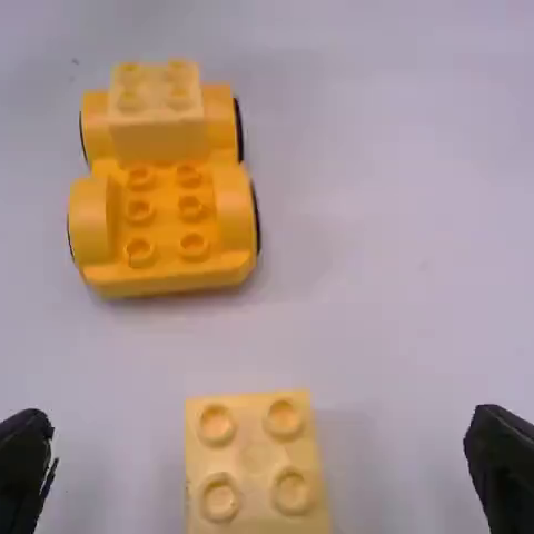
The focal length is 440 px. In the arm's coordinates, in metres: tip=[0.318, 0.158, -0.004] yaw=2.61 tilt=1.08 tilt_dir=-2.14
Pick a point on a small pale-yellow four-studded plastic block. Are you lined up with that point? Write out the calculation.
Small pale-yellow four-studded plastic block: pixel (255, 455)
Where the gripper would land if lowered vertically: (258, 449)
Error right in the image ≈ 0.000 m
Error up in the image ≈ -0.001 m
Image right, in the arm's axes = (cos(yaw), sin(yaw)) = (cos(2.61), sin(2.61)) = (-0.862, 0.507)
Image up, in the arm's axes = (-sin(yaw), cos(yaw)) = (-0.507, -0.862)
Move = error right × image right + error up × image up = 0.000 × (-0.862, 0.507) + (-0.001) × (-0.507, -0.862) = (0.001, 0.001) m
Target = tip + move = (0.318, 0.158) + (0.001, 0.001) = (0.319, 0.159) m
Length of the move = √(0.001² + 0.001²) = 0.001 m
Lined up (within 0.02 m)? 0.001 < 0.02, so yes
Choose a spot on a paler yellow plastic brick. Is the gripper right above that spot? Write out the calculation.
Paler yellow plastic brick: pixel (157, 134)
Where the gripper would land if lowered vertically: (258, 449)
Error right in the image ≈ -0.036 m
Error up in the image ≈ 0.102 m
Image right, in the arm's axes = (cos(yaw), sin(yaw)) = (cos(2.61), sin(2.61)) = (-0.862, 0.507)
Image up, in the arm's axes = (-sin(yaw), cos(yaw)) = (-0.507, -0.862)
Move = error right × image right + error up × image up = -0.036 × (-0.862, 0.507) + 0.102 × (-0.507, -0.862) = (-0.021, -0.106) m
Target = tip + move = (0.318, 0.158) + (-0.021, -0.106) = (0.297, 0.052) m
Length of the move = √((-0.021)² + (-0.106)²) = 0.108 m
Lined up (within 0.02 m)? 0.108 ≥ 0.02, so no
